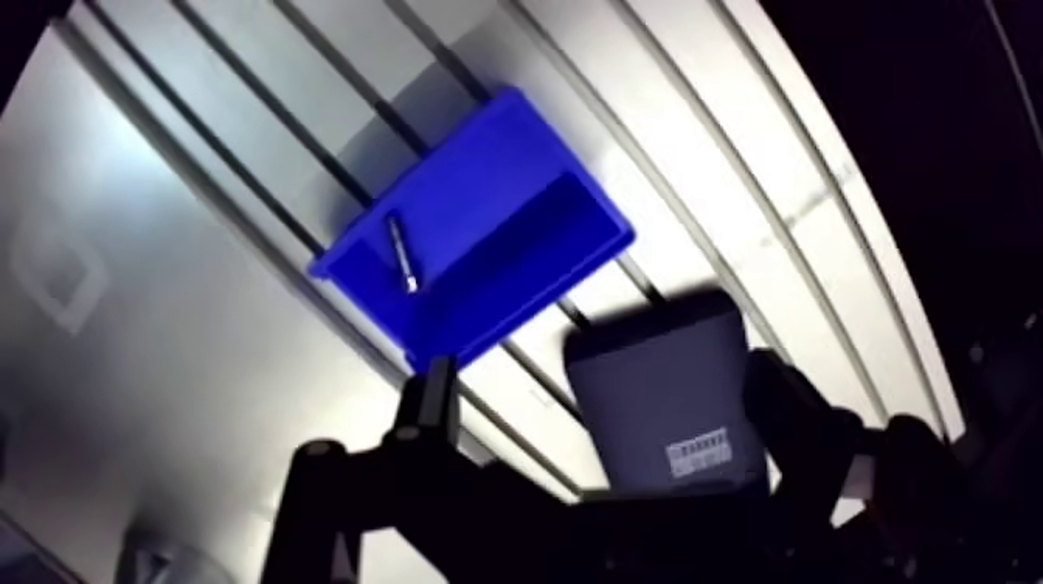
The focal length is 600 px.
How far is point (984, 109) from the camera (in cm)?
104.6
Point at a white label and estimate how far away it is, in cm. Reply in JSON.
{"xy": [700, 452], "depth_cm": 44.8}
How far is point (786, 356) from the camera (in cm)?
42.2
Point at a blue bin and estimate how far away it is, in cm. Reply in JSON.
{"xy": [512, 221], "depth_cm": 37.5}
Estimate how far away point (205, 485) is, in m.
0.475
